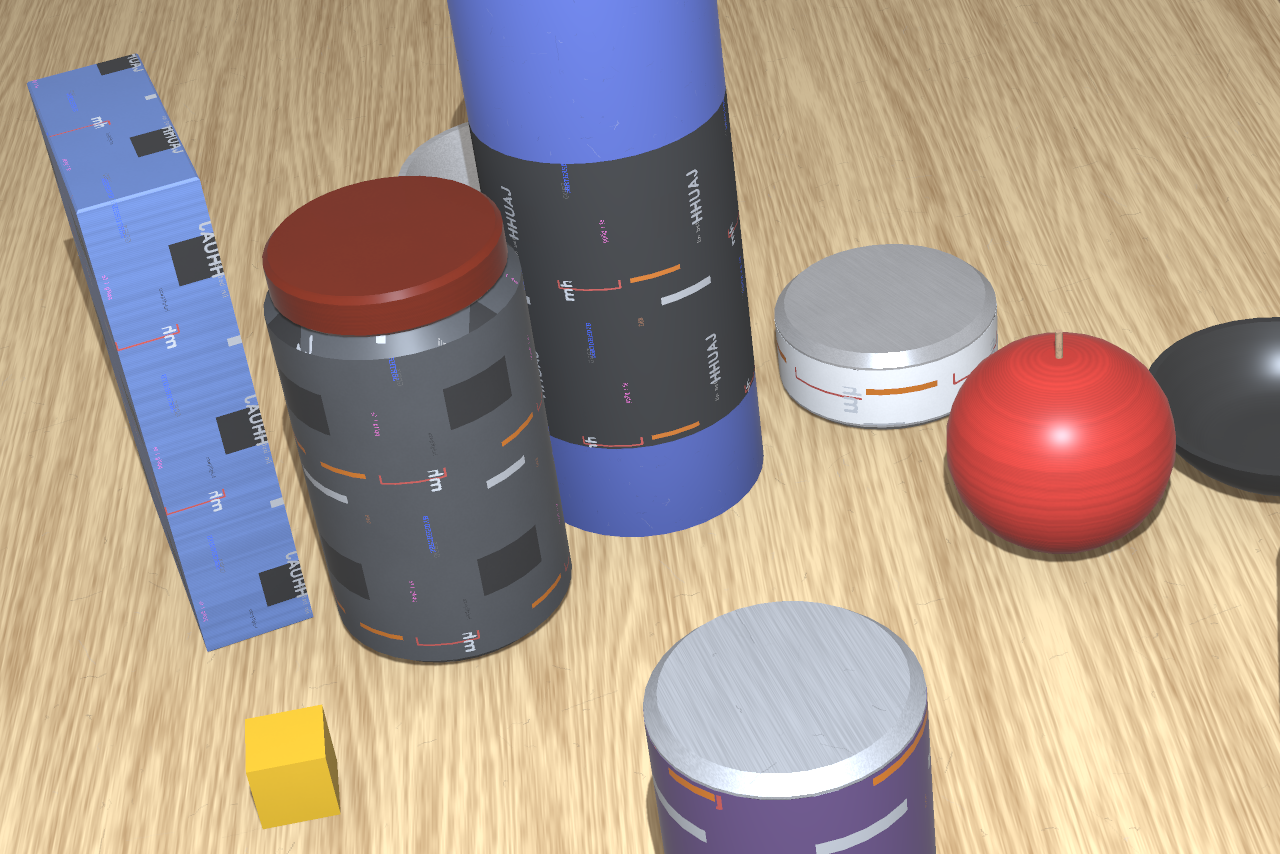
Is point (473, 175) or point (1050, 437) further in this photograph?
point (473, 175)

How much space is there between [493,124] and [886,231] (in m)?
0.281

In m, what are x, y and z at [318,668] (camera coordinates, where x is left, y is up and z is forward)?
(0.111, -0.084, 0.785)

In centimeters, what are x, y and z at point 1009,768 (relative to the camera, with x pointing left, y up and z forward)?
(-11.5, -10.7, 70.8)

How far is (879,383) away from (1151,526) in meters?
0.114

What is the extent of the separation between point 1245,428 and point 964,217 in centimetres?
19.3

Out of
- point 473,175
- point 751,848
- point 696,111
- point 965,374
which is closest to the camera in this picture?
point 751,848

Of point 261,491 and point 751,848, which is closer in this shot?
point 751,848

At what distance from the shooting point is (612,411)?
2.597ft

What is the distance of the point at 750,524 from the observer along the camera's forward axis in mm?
822

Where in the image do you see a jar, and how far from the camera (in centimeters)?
(418, 415), 71.3 centimeters

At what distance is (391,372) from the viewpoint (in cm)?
70.2

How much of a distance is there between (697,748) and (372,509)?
0.655 ft

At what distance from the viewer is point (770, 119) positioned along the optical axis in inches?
42.09

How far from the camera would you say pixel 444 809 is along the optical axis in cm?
72.2

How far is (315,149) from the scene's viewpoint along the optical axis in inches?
43.20

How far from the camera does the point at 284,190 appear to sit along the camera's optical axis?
3.502 feet

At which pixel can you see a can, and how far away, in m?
(884,334), 0.849 m

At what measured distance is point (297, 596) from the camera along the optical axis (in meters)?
0.799
